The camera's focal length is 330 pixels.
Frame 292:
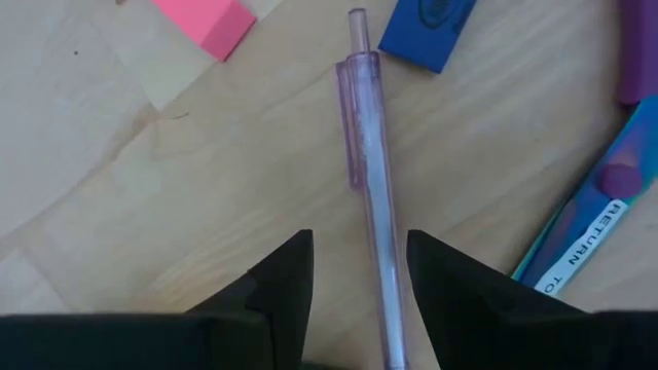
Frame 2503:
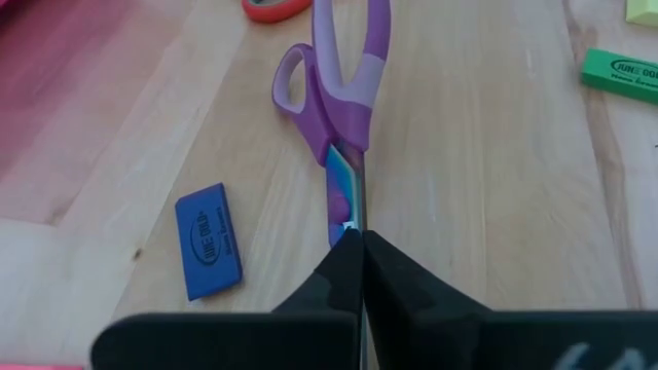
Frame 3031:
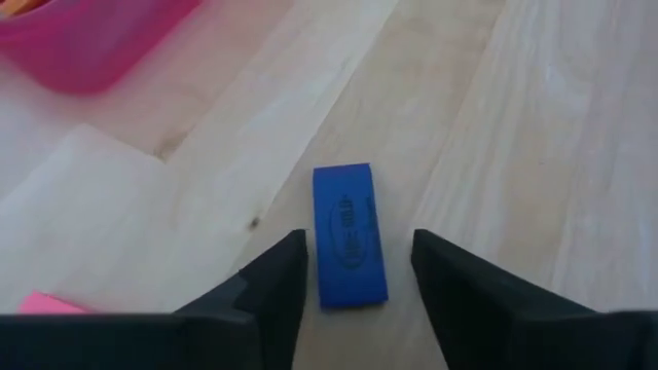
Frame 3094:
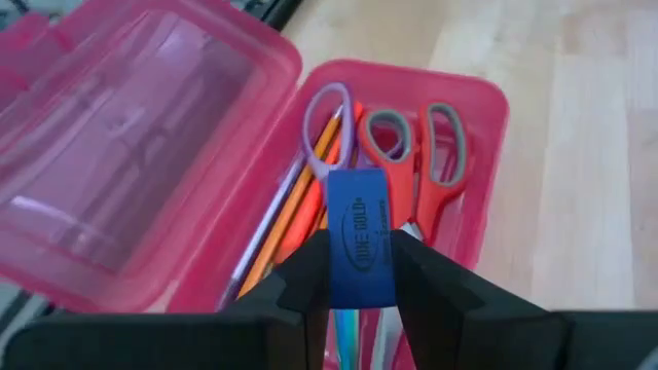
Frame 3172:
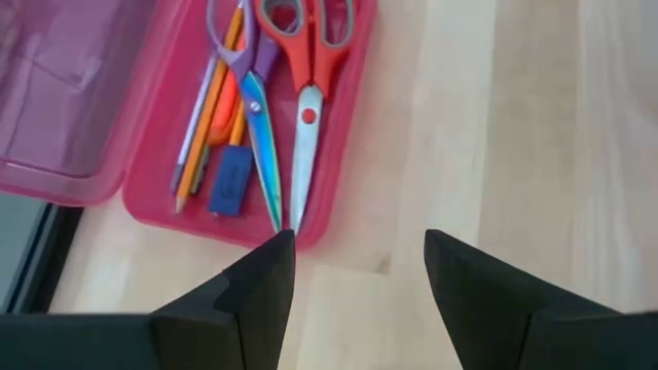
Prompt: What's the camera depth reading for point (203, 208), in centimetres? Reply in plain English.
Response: Judging by eye, point (203, 208) is 23.7 cm from the camera.

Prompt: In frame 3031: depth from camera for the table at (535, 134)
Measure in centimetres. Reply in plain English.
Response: The estimated depth of the table at (535, 134) from the camera is 11.5 cm.

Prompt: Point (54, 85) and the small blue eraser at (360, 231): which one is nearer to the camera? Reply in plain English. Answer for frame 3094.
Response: In the comparison between point (54, 85) and the small blue eraser at (360, 231), the closer to the camera is the small blue eraser at (360, 231).

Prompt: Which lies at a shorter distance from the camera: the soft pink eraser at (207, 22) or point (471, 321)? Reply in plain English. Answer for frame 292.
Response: Weighing the soft pink eraser at (207, 22) against point (471, 321) for camera distance, the nearer is point (471, 321).

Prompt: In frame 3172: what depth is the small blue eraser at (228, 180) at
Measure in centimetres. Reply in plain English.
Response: Looking through the camera, the small blue eraser at (228, 180) is about 22.8 cm away.

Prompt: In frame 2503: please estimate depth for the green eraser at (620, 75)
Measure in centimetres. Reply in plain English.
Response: The green eraser at (620, 75) lies at roughly 15.5 cm from the camera.

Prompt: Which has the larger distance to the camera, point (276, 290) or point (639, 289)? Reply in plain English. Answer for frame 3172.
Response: Between point (276, 290) and point (639, 289), the one lying at greater depth is point (639, 289).

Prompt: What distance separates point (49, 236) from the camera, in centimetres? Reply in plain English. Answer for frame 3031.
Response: The distance from the camera to point (49, 236) is 11.0 cm.

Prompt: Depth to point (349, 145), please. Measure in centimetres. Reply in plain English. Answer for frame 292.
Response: From where the picture was taken, point (349, 145) is about 11.1 cm away.

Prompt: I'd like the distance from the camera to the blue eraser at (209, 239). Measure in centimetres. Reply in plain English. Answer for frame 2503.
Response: The blue eraser at (209, 239) lies at roughly 13.4 cm from the camera.

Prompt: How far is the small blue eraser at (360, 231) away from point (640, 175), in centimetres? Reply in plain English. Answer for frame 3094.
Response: In the real scene, the small blue eraser at (360, 231) and point (640, 175) are separated by 20.4 cm, point to point.

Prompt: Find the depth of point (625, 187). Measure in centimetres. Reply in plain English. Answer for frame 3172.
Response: Measured from the camera, point (625, 187) is 17.6 cm away.

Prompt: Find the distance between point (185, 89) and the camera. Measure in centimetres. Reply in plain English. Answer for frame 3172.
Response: Point (185, 89) appears at a camera distance of 25.1 cm.

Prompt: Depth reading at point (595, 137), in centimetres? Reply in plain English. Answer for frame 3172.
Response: The estimated depth of point (595, 137) from the camera is 18.6 cm.

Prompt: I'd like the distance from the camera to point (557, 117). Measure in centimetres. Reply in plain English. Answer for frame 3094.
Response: The depth of point (557, 117) is 23.2 cm.

